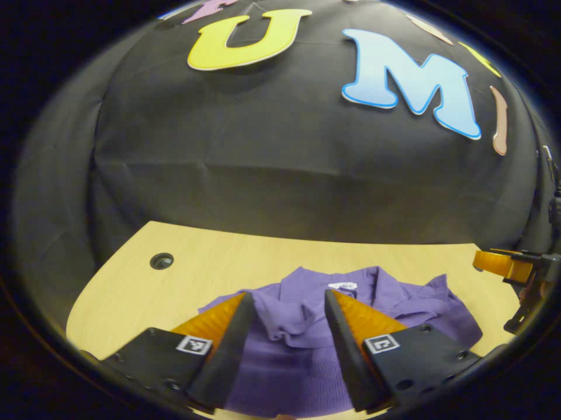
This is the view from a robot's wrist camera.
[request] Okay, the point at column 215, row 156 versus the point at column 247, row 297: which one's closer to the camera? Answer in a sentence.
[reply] The point at column 247, row 297 is closest.
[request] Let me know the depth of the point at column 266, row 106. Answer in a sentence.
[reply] I'd estimate 367 mm.
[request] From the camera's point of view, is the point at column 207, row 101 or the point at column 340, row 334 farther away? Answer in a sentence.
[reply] It would be the point at column 207, row 101.
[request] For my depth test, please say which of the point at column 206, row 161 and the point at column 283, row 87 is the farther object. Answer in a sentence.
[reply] That would be the point at column 206, row 161.
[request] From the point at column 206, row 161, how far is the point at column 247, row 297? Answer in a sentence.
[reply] It comes to 409 mm.
